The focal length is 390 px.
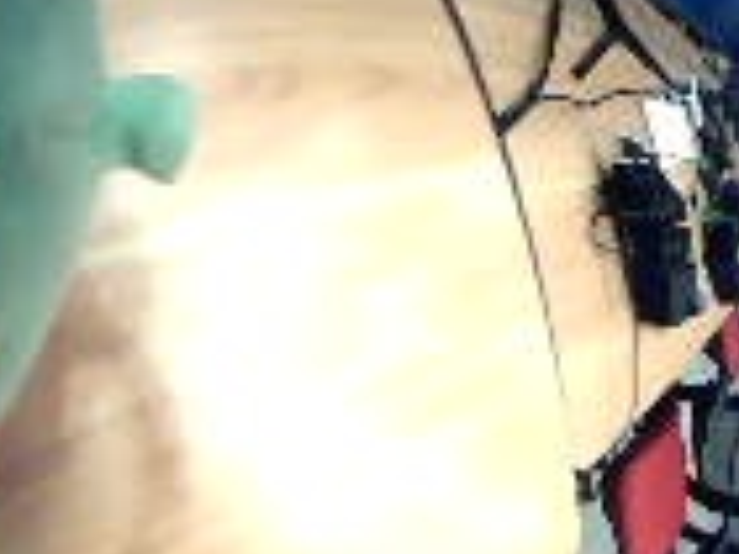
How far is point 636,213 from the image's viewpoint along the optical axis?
374 millimetres

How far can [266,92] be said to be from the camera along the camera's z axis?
0.635ft

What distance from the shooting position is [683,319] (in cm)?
39.8

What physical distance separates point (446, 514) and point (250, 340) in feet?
0.503

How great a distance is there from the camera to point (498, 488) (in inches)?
8.98

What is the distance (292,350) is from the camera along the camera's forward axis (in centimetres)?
18.0

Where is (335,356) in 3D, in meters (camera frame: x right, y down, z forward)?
(-0.017, 0.038, 0.190)

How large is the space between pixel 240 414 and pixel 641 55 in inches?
31.75

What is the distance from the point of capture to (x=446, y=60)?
25.8 centimetres

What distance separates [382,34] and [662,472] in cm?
123.5

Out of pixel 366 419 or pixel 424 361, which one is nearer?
pixel 366 419

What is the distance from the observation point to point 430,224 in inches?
9.03

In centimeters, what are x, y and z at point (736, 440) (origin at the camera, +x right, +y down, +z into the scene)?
(154.4, 61.7, 116.1)

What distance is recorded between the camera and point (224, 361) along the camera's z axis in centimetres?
16.5

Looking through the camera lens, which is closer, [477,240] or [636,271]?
[477,240]

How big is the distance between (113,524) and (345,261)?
0.163 m

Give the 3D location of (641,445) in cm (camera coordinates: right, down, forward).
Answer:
(72.0, 42.1, 84.6)

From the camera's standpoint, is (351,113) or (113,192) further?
(351,113)

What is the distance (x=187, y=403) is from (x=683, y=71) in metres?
1.118

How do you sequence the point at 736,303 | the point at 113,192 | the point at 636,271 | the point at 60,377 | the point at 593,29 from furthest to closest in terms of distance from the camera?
the point at 736,303, the point at 593,29, the point at 636,271, the point at 113,192, the point at 60,377

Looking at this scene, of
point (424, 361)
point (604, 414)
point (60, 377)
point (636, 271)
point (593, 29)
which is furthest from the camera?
point (593, 29)

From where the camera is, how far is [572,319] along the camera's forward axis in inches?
14.07

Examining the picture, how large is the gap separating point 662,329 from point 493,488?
1.344 feet
